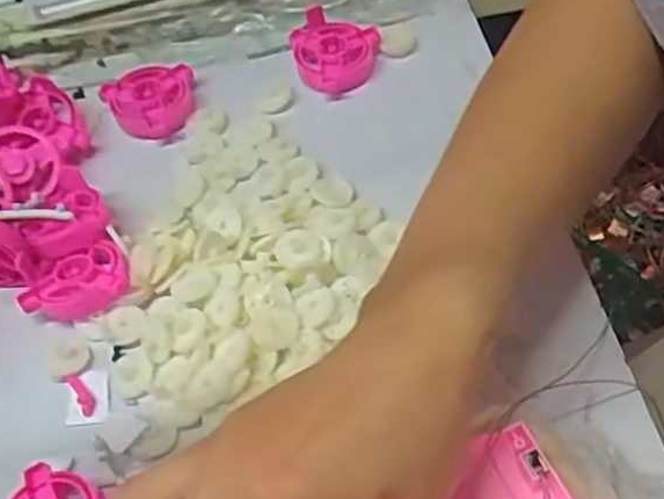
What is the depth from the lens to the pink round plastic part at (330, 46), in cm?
48.3
